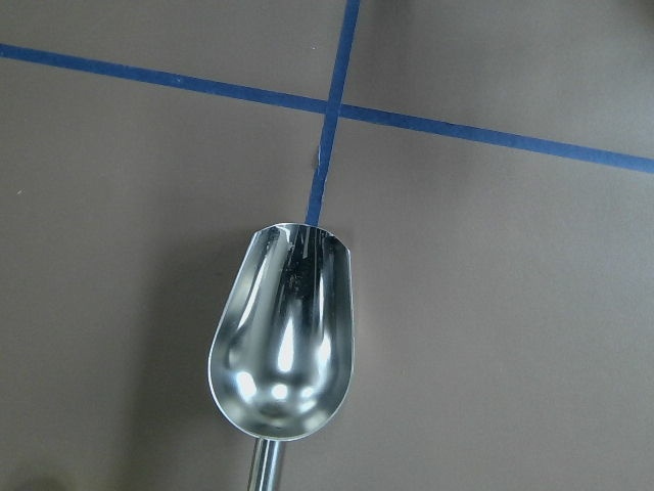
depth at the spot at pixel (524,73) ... 35.7 cm
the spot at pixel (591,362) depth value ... 35.8 cm
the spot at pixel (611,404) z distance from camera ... 35.8 cm
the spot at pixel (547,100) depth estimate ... 35.7 cm
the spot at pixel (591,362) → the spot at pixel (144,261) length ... 34.9 cm
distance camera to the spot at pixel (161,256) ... 36.1 cm
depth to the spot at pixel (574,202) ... 35.7 cm
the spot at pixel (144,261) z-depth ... 36.1 cm
